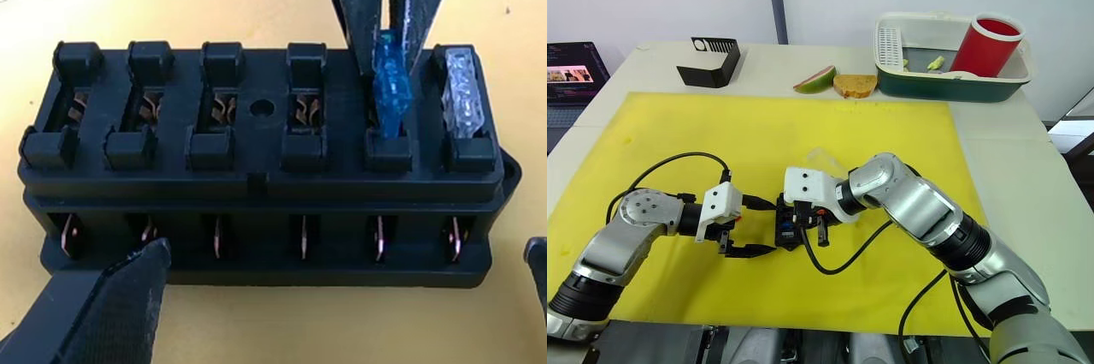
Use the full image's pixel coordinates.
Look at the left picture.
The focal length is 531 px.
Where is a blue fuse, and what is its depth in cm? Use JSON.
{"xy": [389, 95], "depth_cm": 9.1}
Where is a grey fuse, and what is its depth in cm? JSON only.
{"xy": [460, 95], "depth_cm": 9.4}
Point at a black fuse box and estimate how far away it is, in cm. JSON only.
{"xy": [261, 209], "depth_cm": 9.8}
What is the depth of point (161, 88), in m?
0.108
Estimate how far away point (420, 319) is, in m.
0.108
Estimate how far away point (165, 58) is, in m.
0.105
